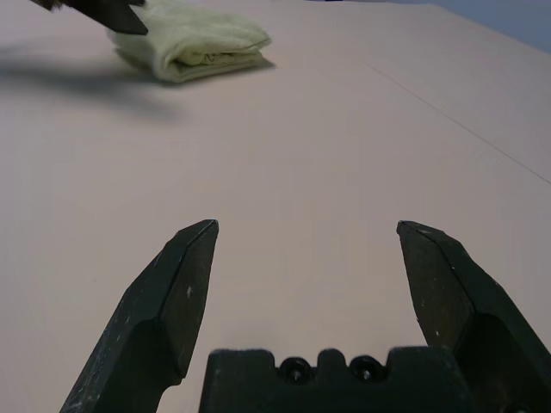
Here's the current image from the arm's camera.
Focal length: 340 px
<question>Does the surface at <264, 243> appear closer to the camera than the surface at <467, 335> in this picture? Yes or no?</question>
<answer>no</answer>
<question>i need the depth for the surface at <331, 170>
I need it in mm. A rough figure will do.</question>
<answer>316 millimeters</answer>
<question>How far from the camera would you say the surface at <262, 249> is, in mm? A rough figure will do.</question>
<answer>231 millimeters</answer>
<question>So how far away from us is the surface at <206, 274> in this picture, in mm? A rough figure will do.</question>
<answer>110 millimeters</answer>
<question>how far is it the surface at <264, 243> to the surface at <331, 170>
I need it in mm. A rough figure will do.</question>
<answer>116 millimeters</answer>
